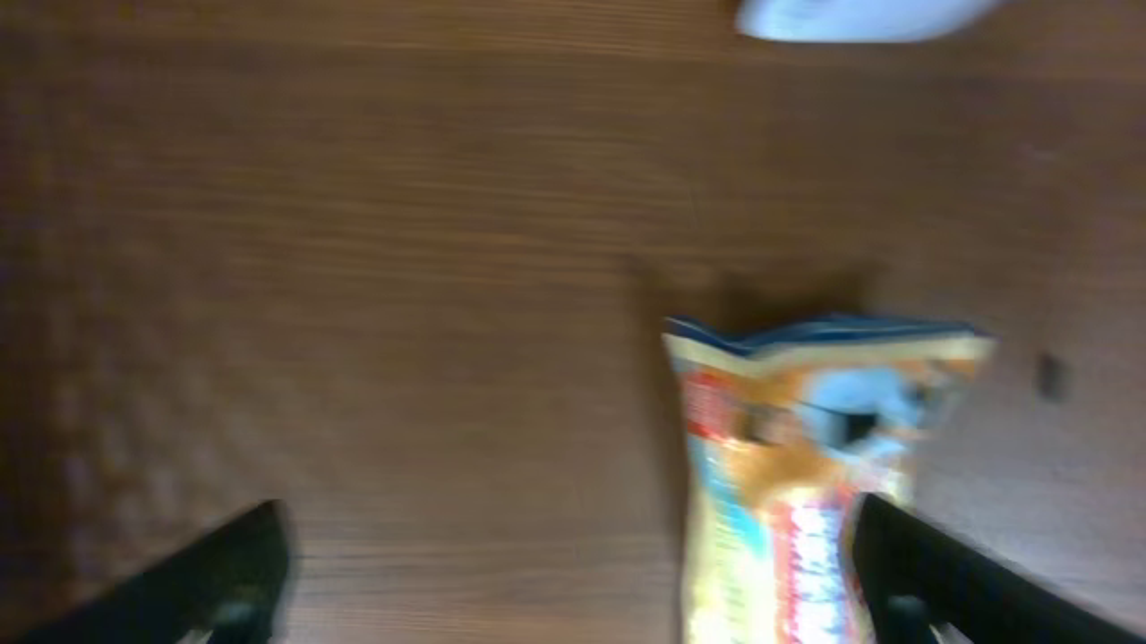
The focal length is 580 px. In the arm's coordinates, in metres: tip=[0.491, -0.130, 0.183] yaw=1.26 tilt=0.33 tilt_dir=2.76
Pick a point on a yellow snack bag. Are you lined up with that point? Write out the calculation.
Yellow snack bag: pixel (817, 396)
Going straight down, the gripper lands at: (563, 341)
Error right in the image ≈ 0.107 m
Error up in the image ≈ -0.015 m
Image right, in the arm's axes = (cos(yaw), sin(yaw)) = (cos(1.26), sin(1.26)) = (0.306, 0.952)
Image up, in the arm's axes = (-sin(yaw), cos(yaw)) = (-0.952, 0.306)
Move = error right * image right + error up * image up = 0.107 * (0.306, 0.952) + (-0.015) * (-0.952, 0.306) = (0.047, 0.097) m
Target = tip + move = (0.491, -0.130) + (0.047, 0.097) = (0.538, -0.033) m
Distance to move = sqrt(0.047^2 + 0.097^2) = 0.108 m
Lined up (within 0.02 m)? 0.108 >= 0.02, so no
